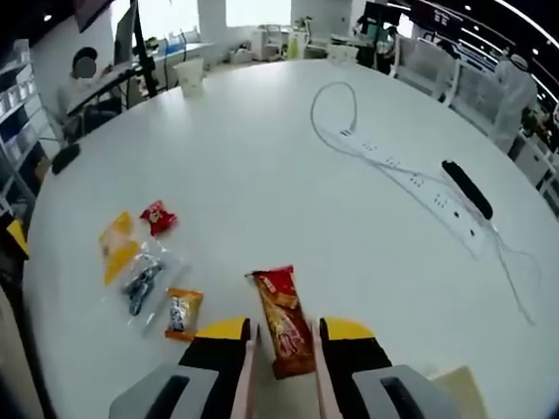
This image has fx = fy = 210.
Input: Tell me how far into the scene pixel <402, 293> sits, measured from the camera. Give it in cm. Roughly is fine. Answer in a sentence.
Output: From where the picture was taken, pixel <402, 293> is about 15 centimetres away.
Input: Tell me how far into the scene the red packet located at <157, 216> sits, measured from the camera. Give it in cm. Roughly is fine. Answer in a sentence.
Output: From where the picture was taken, the red packet located at <157, 216> is about 18 centimetres away.
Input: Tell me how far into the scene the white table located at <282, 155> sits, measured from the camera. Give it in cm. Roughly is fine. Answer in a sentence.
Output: From where the picture was taken, the white table located at <282, 155> is about 25 centimetres away.
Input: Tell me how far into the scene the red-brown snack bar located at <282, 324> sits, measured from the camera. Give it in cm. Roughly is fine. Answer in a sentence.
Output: From where the picture was taken, the red-brown snack bar located at <282, 324> is about 13 centimetres away.
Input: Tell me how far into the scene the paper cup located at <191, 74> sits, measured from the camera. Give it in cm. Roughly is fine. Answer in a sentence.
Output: From where the picture was taken, the paper cup located at <191, 74> is about 39 centimetres away.
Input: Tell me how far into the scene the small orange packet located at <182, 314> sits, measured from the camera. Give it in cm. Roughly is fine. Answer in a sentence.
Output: From where the picture was taken, the small orange packet located at <182, 314> is about 13 centimetres away.
